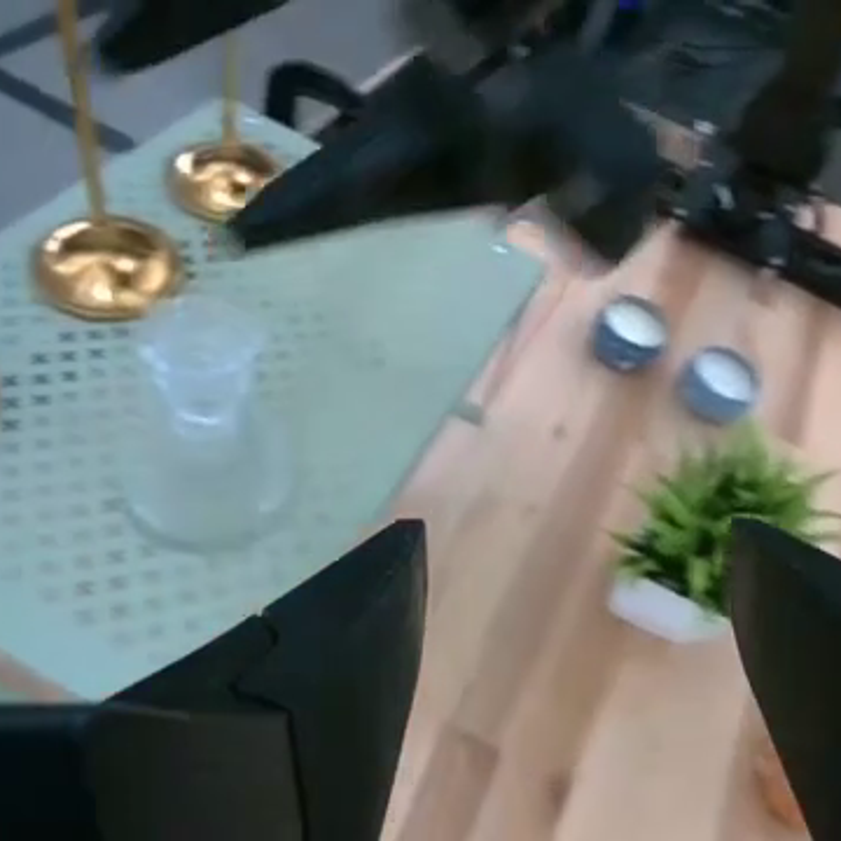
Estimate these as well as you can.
How far ahead along the tool axis is the gold candlestick seen at (110, 267) from the TCP?
1. 140 millimeters 2. 258 millimeters
2
Need to align with the gold candlestick seen at (110, 267): what's my horizontal and vertical correction?
1. left 199 millimeters, up 6 millimeters 2. right 199 millimeters, up 6 millimeters
1
